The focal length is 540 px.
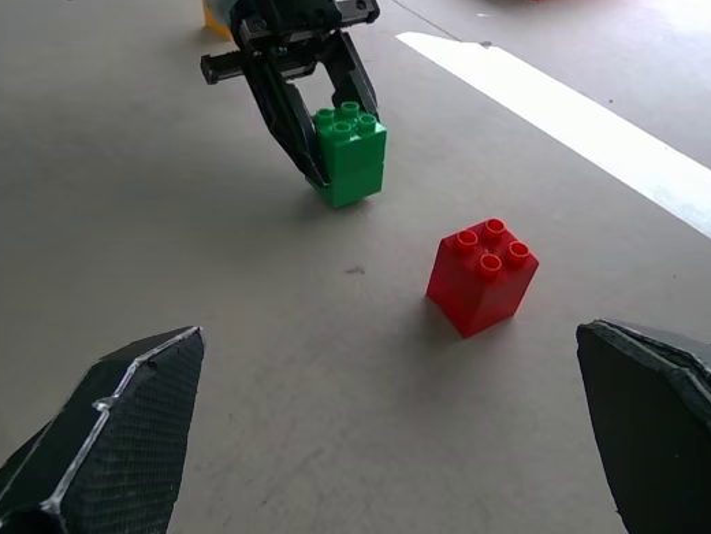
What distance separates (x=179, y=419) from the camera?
0.087 metres

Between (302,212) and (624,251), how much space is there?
0.169 meters

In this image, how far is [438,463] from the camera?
200 mm

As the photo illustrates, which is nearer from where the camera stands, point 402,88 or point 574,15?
point 402,88

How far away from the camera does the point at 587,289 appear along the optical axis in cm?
26.0

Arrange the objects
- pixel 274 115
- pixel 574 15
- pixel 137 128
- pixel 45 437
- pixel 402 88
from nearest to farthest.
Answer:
pixel 45 437
pixel 274 115
pixel 137 128
pixel 402 88
pixel 574 15

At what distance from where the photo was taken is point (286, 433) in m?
0.205

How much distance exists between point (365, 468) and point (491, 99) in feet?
0.893

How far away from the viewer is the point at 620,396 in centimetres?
8.3

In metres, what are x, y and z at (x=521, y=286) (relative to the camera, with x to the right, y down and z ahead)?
(0.073, 0.009, 0.235)

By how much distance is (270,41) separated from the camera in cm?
27.1

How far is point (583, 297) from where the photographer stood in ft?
0.842

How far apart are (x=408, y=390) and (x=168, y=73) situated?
276 millimetres

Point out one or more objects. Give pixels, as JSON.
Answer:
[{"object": "yellow cube", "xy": [209, 15]}]

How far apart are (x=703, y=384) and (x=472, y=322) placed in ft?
0.534

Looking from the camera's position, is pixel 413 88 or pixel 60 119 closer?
pixel 60 119

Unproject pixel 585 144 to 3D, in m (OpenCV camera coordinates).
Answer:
(0.147, -0.078, 0.343)

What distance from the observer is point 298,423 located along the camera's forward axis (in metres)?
0.208
